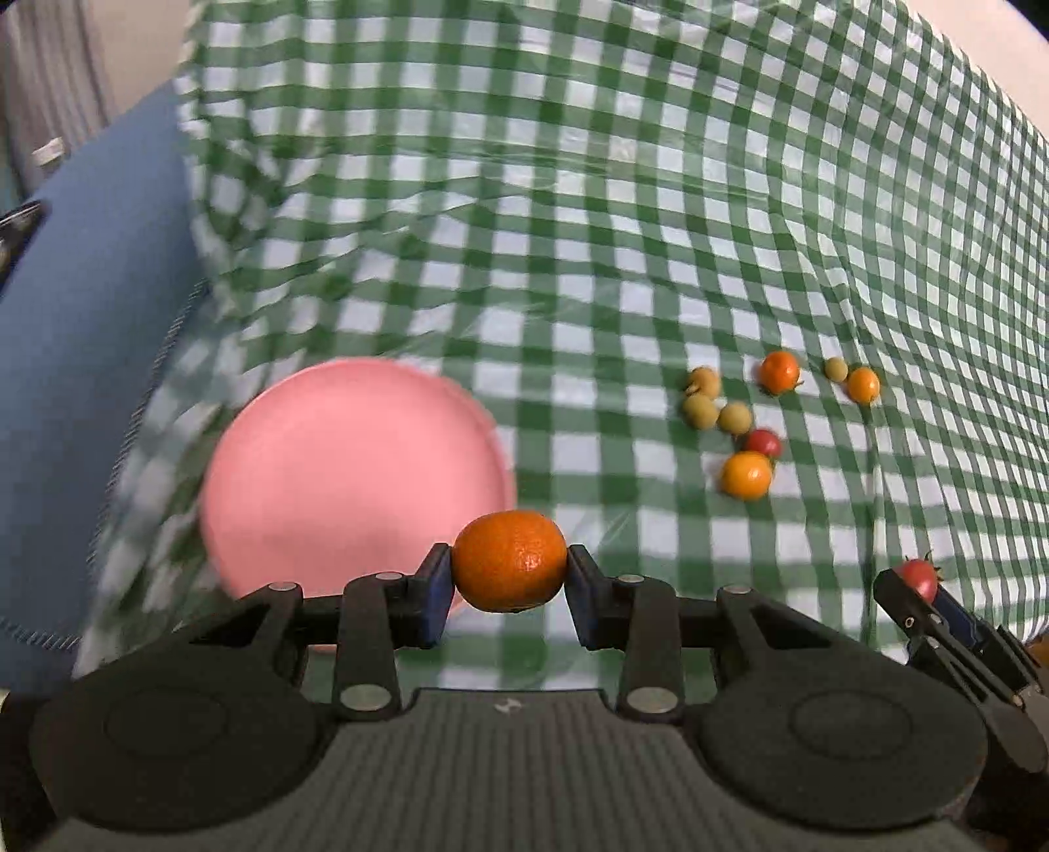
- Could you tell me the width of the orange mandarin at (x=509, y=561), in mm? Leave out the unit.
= 31
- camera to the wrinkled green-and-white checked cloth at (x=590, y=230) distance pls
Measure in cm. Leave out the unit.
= 47.8
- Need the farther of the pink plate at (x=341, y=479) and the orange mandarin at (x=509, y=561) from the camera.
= pink plate
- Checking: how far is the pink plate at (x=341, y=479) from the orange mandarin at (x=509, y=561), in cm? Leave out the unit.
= 21.4
